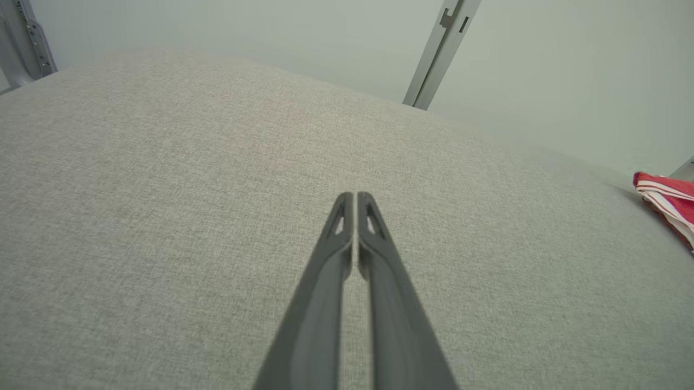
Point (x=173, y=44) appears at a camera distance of 63.7 cm.
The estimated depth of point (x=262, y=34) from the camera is 63.3 cm.
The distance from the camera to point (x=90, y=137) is 20.2 cm.
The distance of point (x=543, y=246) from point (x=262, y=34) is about 69.8 cm.
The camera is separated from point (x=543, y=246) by 24.1 cm.
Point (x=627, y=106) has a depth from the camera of 72.3 cm.
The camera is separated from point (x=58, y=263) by 13.4 cm.
